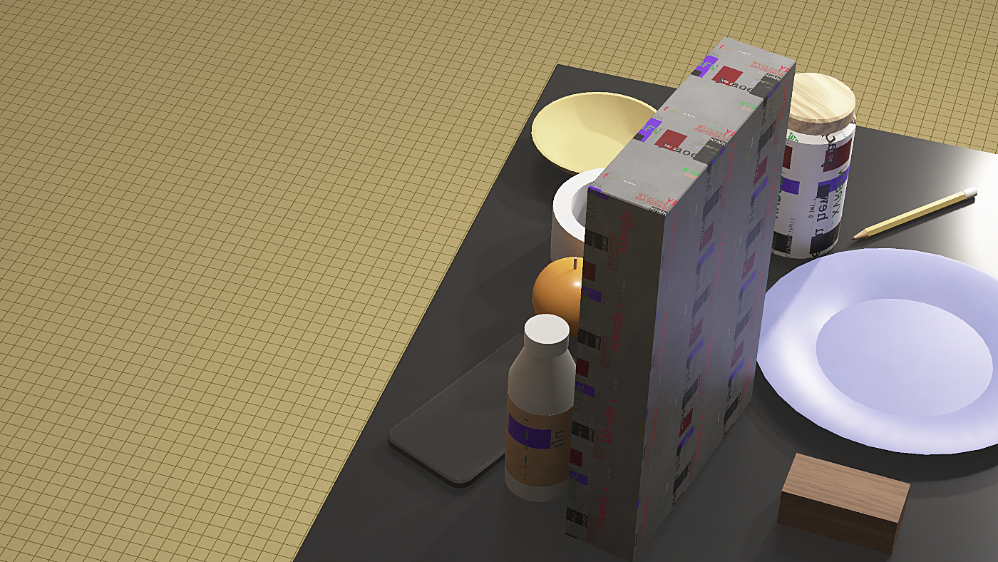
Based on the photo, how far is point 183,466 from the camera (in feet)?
8.919

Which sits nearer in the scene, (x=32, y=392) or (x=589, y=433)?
(x=589, y=433)

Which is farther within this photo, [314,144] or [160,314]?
[314,144]

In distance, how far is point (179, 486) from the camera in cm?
269.2

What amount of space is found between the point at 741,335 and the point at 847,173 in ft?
0.765

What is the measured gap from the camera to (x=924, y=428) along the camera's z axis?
1.664 meters

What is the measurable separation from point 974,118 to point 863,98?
0.520ft

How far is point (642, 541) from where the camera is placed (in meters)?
1.573

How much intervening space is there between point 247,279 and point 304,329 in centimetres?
12.4

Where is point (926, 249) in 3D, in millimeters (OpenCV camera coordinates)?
(340, -25, 1836)

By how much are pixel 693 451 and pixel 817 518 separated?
97mm

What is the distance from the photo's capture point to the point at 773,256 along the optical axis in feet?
5.986

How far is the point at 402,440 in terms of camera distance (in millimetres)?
1643

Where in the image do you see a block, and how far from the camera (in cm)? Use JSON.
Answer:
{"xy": [843, 503], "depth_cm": 157.4}

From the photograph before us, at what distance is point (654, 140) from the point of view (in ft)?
4.690

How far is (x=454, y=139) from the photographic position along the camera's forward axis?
3221 millimetres

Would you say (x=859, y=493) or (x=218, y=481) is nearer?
(x=859, y=493)

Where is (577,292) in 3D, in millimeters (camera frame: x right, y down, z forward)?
(58, 9, 1706)

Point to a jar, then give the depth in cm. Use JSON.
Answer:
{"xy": [814, 167], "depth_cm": 175.6}
